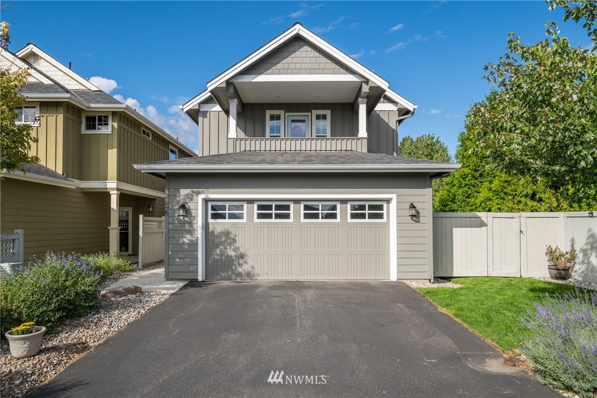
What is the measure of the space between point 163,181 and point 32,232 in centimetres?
732

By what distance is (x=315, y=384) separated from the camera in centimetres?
354

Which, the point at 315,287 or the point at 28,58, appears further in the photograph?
the point at 28,58

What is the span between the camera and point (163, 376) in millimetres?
3721

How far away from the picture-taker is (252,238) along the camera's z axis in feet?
28.4

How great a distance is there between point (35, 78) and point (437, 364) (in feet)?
52.2

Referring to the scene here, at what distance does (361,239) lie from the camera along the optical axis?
866 centimetres

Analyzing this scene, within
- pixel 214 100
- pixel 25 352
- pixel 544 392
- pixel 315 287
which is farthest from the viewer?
pixel 214 100

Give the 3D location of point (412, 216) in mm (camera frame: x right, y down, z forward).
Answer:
(3219, 495, 8492)

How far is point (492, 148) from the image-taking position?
17.2ft

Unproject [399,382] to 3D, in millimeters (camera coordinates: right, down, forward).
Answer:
(1201, 2185, 3600)

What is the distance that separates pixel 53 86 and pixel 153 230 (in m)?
6.56

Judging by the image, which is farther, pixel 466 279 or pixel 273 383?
pixel 466 279

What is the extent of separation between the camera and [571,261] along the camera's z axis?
8578mm

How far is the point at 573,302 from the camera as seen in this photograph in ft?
12.7

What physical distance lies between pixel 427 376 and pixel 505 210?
32.7 ft

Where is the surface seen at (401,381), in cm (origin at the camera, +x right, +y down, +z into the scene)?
(124, 219, 362)

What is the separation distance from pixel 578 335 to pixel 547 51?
13.4 ft

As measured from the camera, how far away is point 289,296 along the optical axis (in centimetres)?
700

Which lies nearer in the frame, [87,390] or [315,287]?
[87,390]

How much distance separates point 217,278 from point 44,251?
652 centimetres

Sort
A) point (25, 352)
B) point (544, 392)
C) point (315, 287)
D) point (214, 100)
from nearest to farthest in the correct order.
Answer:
point (544, 392) < point (25, 352) < point (315, 287) < point (214, 100)

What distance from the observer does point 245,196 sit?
867 cm
